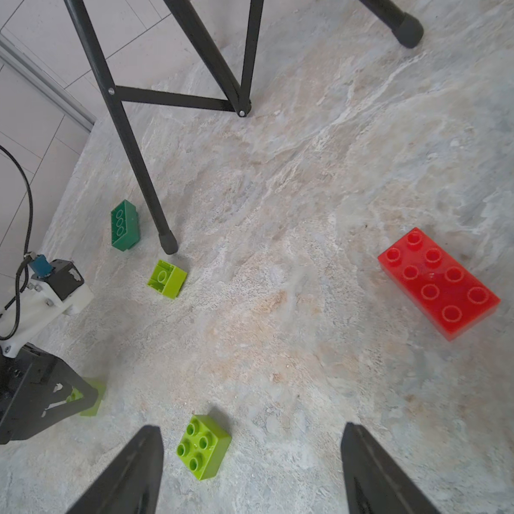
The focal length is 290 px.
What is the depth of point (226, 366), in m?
0.26
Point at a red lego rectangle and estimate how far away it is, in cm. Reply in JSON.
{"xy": [446, 291], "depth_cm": 17.4}
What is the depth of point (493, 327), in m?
0.17
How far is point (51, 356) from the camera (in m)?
0.27
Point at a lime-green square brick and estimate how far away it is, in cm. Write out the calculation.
Location: (204, 443)
Edge pixels: (182, 437), (223, 457)
Span in the image = √((223 - 182)² + (457 - 437)²) = 46 px
True span ≈ 3.7 cm
Depth = focal length × true span / span in the image = 290 × 3.7 / 46 = 23.3 cm
